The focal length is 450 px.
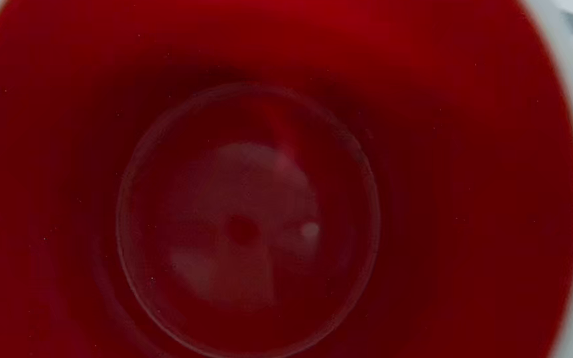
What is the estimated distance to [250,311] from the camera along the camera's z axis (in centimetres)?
12.1

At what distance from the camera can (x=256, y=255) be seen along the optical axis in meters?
0.124

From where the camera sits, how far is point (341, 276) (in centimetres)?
12.4

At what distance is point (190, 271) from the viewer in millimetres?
122

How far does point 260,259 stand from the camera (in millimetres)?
124

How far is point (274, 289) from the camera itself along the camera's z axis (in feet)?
0.402
